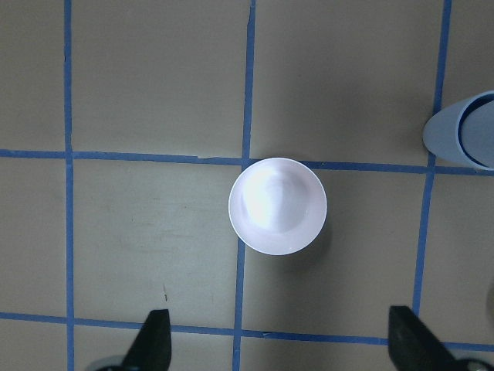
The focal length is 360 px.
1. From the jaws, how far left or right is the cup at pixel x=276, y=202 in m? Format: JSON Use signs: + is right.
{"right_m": 0.024}
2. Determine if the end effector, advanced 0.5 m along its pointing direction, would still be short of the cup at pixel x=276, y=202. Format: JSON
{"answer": false}
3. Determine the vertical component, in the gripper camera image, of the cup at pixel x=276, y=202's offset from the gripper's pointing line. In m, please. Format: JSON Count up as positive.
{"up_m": 0.003}
